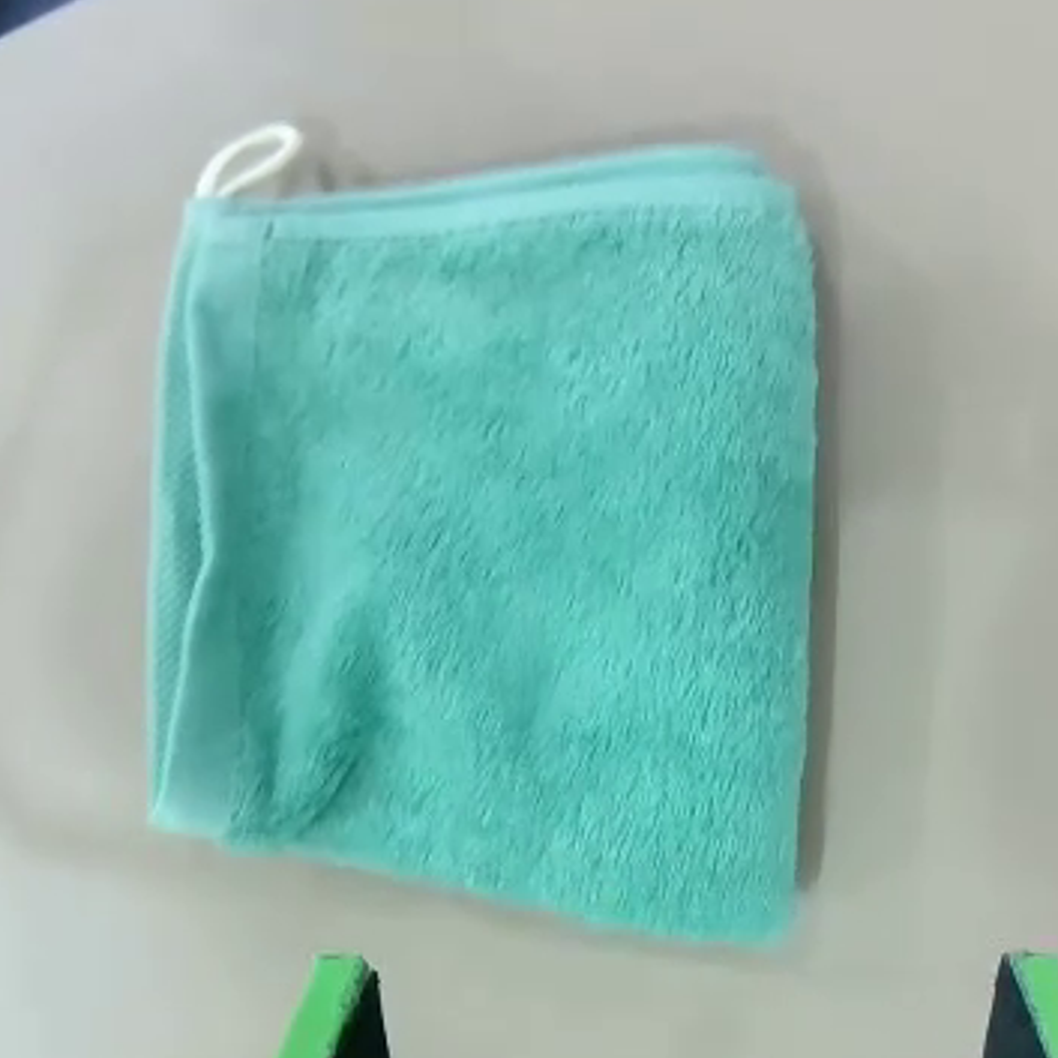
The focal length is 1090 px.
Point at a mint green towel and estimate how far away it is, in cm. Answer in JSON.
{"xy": [487, 424], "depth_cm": 26.0}
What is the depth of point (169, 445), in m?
0.279
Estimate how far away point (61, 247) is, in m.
0.306
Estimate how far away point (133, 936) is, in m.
0.358
